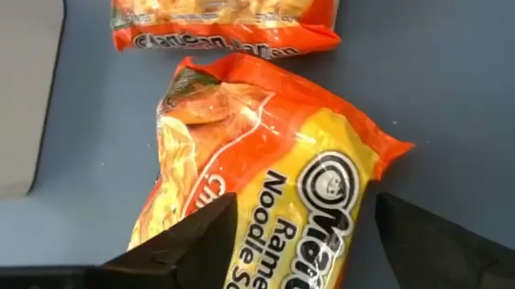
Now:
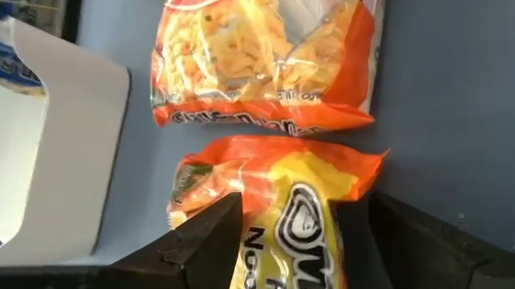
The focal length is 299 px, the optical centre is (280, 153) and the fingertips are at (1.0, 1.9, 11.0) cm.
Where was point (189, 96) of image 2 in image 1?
[161, 17]
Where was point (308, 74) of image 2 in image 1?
[288, 0]
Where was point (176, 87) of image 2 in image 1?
[145, 7]
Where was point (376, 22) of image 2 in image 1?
out of view
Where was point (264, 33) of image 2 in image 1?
out of view
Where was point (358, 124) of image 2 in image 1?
[327, 45]
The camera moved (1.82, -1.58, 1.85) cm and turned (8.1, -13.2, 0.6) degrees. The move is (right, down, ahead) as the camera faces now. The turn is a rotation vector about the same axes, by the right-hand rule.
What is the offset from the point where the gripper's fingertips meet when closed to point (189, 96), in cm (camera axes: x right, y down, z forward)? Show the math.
Match in image 1: (161, 17)
Lens distortion: small
Corrected for the turn = (161, 17) rotated by (-8.1, 13.2, -0.6) degrees = (238, 72)
Shift in x = 238 − 189 = 49 px
Pixels from centre = 238 − 280 = -42 px
Depth = (focal length × move right − pixels from centre × move ahead) ÷ shift = (299 × 1.82 − (-42) × 1.85) ÷ 49 = (544.18 − (-77.7)) ÷ 49 = 621.88 ÷ 49 = 12.7 cm
Right of the camera = (x − centre x) × depth ÷ focal length = (189 − 280) × 12.7 ÷ 299 = -3.9 cm
Down from the camera = (y − centre y) × depth ÷ focal length = (96 − 153) × 12.7 ÷ 299 = -2.4 cm
Offset = (right, down, depth) − fingertips = (-3.9, -2.4, 12.7) − (1.0, 1.9, 11.0) = (-4.9, -4.3, 1.7) cm
Between the fingers? no
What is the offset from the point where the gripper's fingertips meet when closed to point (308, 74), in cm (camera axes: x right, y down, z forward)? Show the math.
Match in image 1: (288, 0)
Lens distortion: small
Corrected for the turn = (288, 0) rotated by (-8.1, 13.2, -0.6) degrees = (355, 46)
Shift in x = 355 − 308 = 47 px
Pixels from centre = 355 − 280 = 75 px
Depth = (focal length × move right − pixels from centre × move ahead) ÷ shift = (299 × 1.82 − 75 × 1.85) ÷ 47 = (544.18 − 138.75) ÷ 47 = 405.43 ÷ 47 = 8.6 cm
Right of the camera = (x − centre x) × depth ÷ focal length = (308 − 280) × 8.6 ÷ 299 = 0.8 cm
Down from the camera = (y − centre y) × depth ÷ focal length = (74 − 153) × 8.6 ÷ 299 = -2.3 cm
Offset = (right, down, depth) − fingertips = (0.8, -2.3, 8.6) − (1.0, 1.9, 11.0) = (-0.2, -4.2, -2.4) cm
Between the fingers? no
